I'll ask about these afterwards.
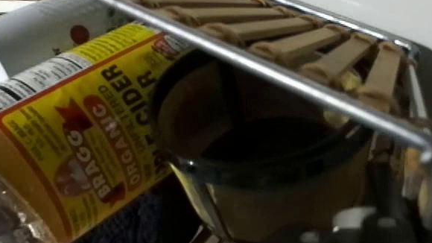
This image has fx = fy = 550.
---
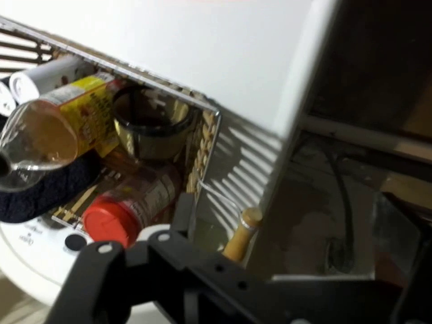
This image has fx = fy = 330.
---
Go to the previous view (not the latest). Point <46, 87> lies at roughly 23.0 centimetres from the camera.
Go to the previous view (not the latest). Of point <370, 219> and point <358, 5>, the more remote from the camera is point <358, 5>.
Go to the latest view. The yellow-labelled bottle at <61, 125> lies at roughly 32.9 centimetres from the camera.
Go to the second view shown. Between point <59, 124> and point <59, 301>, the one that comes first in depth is point <59, 301>.
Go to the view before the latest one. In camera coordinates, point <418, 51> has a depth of 21.8 centimetres.
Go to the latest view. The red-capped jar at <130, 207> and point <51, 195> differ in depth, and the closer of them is the red-capped jar at <130, 207>.
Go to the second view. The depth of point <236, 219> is 48.7 centimetres.
